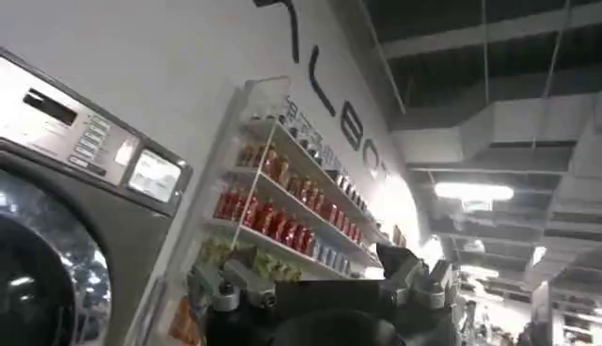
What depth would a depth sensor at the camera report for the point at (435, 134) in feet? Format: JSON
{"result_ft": 15.9}
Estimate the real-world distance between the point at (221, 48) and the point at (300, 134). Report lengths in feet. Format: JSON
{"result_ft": 2.5}
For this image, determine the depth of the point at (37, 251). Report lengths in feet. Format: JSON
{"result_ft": 1.7}
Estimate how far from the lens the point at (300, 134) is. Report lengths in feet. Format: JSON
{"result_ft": 7.0}
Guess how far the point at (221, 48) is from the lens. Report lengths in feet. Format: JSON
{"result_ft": 6.7}
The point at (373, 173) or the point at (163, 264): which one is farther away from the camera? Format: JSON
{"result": "point at (373, 173)"}
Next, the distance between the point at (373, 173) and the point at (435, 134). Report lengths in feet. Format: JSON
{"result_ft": 4.0}
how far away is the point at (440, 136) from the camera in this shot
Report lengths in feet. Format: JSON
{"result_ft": 15.9}
